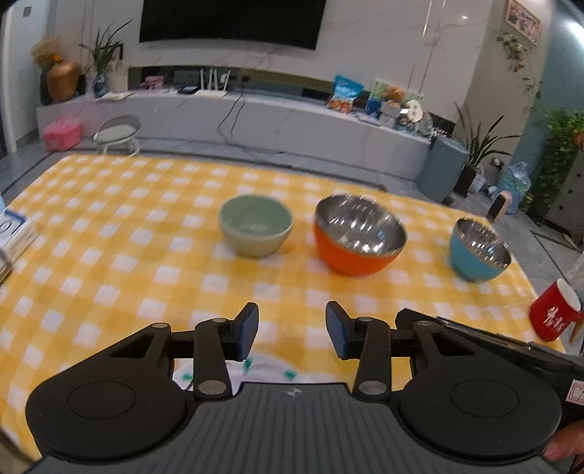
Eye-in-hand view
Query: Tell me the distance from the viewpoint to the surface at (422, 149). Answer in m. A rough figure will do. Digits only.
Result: 1.61
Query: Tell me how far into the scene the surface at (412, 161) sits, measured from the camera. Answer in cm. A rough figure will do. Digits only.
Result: 167
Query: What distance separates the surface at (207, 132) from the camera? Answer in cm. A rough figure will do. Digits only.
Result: 156
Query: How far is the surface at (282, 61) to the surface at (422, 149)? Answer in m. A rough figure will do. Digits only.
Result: 1.09
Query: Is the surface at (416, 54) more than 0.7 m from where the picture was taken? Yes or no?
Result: Yes
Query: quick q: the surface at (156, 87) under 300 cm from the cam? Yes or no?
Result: Yes
